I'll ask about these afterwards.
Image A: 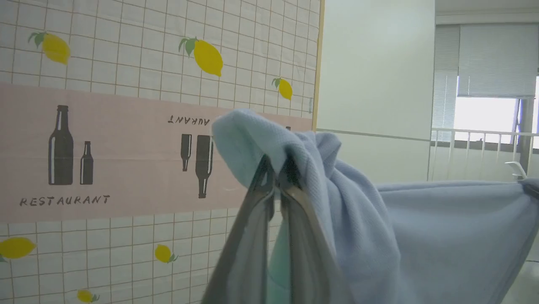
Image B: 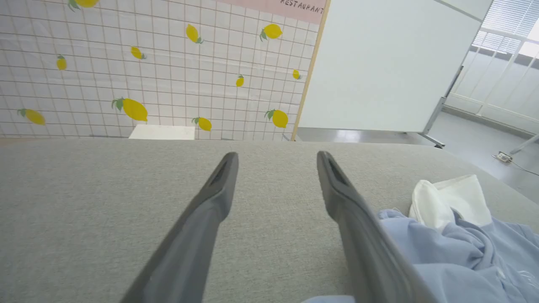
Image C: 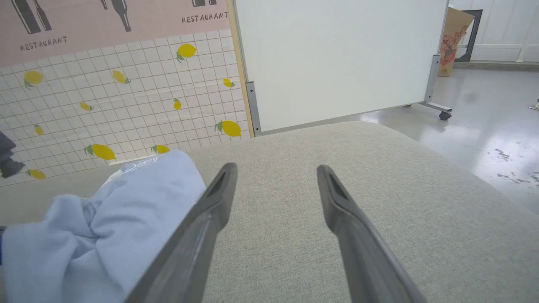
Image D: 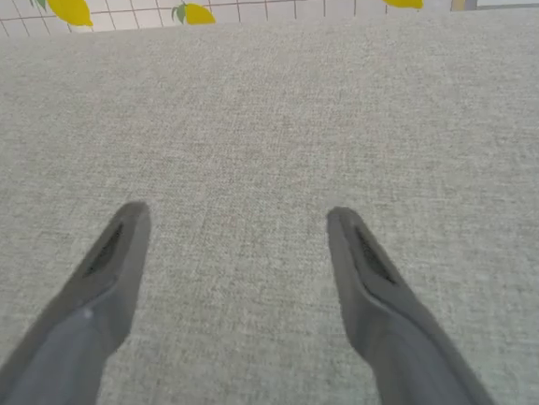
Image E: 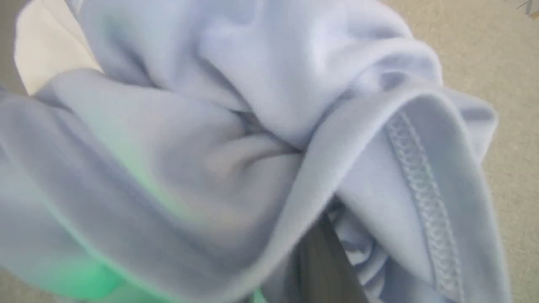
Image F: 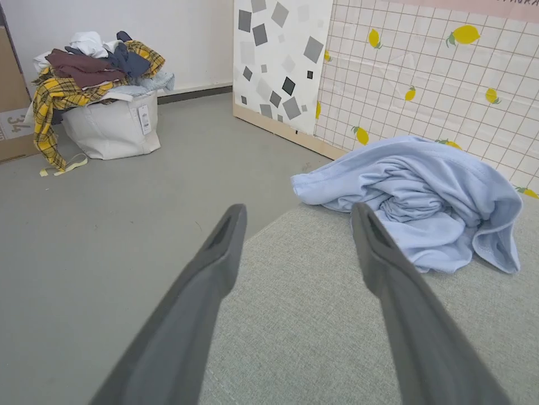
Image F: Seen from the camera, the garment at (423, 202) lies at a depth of 0.29 m.
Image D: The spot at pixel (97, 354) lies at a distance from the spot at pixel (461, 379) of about 0.06 m.
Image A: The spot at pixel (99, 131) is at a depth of 0.52 m.
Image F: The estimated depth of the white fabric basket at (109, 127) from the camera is 1.08 m.
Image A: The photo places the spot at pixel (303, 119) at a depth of 0.80 m.
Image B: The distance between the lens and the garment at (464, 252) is 0.19 m.
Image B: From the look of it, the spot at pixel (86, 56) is 0.66 m from the camera.
